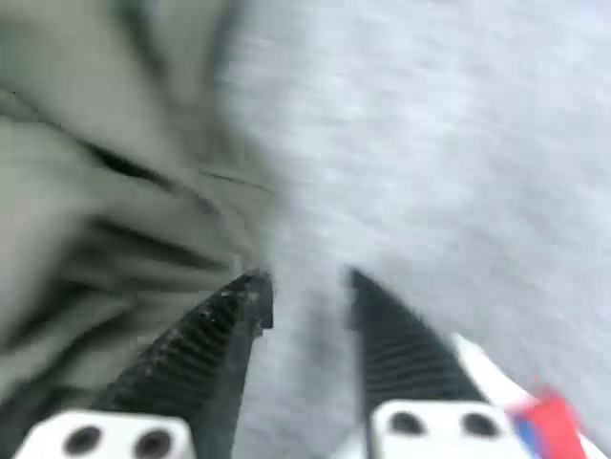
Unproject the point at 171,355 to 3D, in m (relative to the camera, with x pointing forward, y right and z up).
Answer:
(0.095, -0.028, -0.029)

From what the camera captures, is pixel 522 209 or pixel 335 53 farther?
pixel 522 209

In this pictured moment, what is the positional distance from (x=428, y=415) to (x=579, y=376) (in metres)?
0.148

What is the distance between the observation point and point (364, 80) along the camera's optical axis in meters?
0.139

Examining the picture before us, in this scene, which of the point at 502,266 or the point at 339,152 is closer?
the point at 339,152

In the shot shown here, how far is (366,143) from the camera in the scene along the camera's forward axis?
14.5cm

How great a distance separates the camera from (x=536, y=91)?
14.8 cm

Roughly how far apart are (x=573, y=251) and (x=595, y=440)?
0.323 ft

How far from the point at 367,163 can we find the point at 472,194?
0.134 feet

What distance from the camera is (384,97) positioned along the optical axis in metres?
0.142

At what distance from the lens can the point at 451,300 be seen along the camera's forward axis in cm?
16.6

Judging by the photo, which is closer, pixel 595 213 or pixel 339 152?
pixel 339 152

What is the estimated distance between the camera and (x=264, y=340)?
0.523 feet

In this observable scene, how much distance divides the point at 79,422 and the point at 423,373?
0.066m

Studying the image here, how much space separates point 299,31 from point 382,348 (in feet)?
0.312

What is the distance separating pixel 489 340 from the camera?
173 mm

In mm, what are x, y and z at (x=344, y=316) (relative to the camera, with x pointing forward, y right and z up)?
(161, 16, -35)

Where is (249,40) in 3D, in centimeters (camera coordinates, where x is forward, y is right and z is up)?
(13.2, -1.5, 5.5)

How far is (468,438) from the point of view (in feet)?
0.241

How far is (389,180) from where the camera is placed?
149 mm
